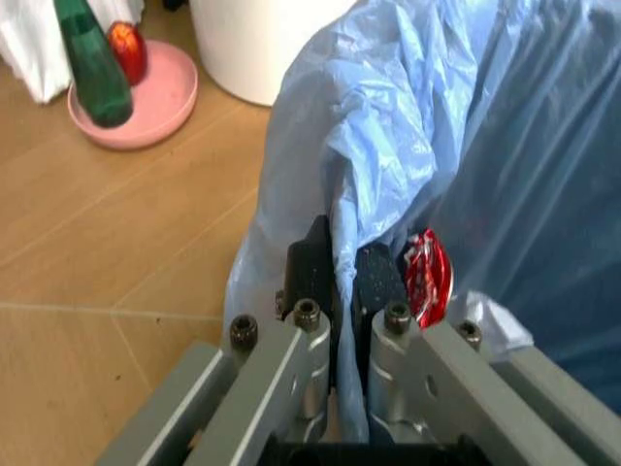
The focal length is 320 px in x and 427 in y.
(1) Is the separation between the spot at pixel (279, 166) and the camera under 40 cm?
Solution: Yes.
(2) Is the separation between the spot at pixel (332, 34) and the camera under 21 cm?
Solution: Yes.
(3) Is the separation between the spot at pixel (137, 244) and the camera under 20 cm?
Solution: No.
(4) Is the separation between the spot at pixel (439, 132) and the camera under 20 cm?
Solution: Yes.
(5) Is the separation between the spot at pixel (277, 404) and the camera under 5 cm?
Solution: No.
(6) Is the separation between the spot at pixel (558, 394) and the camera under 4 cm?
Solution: No.
